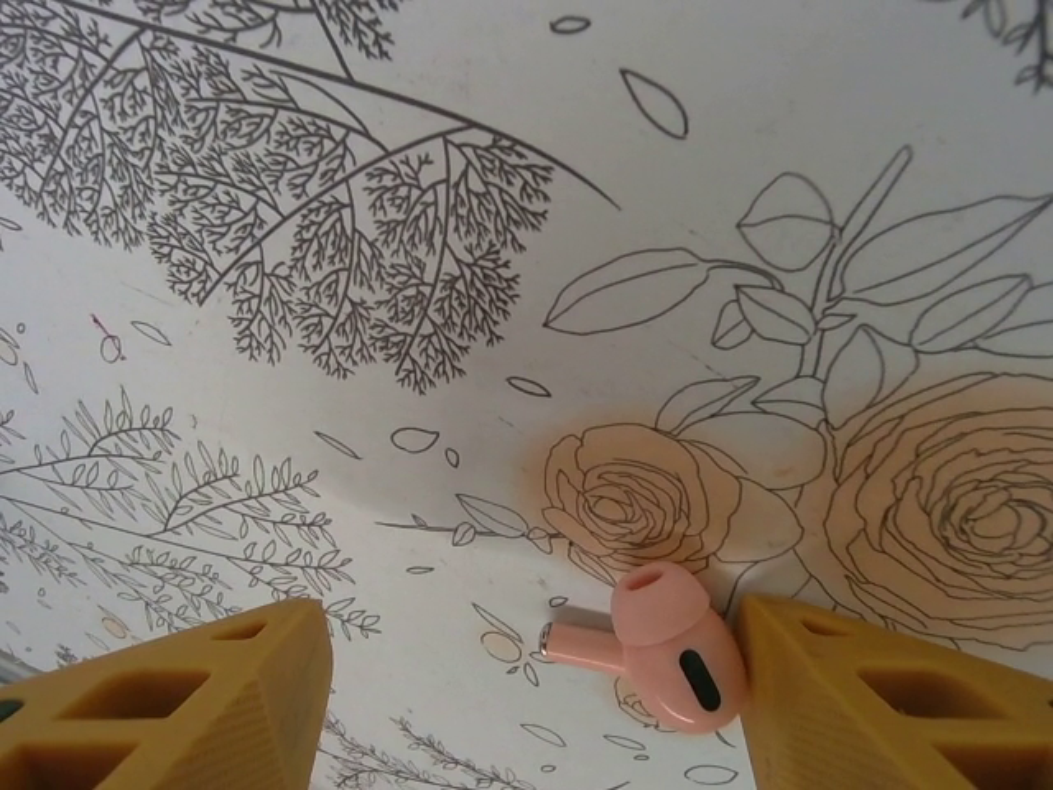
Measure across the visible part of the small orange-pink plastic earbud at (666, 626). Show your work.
True span ≈ 1.7 cm
Edges: (633, 684), (695, 577)
Span in the image = √((695 − 633)² + (684 − 577)²) = 124 px
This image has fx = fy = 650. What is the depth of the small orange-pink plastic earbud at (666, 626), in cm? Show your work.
Distance from the camera = focal length × true span ÷ span in the image = 650 × 1.7 ÷ 124 = 8.9 cm
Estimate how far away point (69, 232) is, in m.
0.10
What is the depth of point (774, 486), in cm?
8.0
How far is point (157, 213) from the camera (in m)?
0.09
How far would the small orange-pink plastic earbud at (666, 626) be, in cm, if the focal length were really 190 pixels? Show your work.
Distance from the camera = focal length × true span ÷ span in the image = 190 × 1.7 ÷ 124 = 2.6 cm
